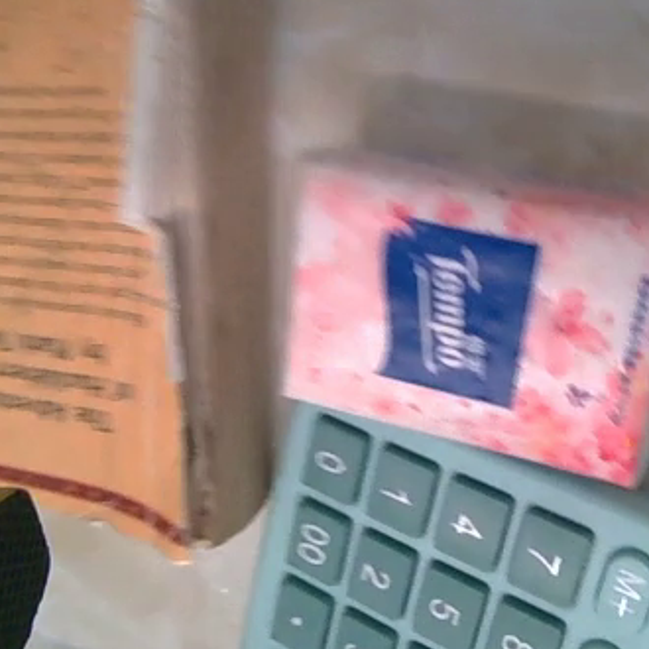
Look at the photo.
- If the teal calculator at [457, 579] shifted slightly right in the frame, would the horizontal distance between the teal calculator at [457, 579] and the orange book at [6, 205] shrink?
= no
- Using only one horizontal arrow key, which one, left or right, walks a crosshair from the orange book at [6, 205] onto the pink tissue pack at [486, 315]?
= right
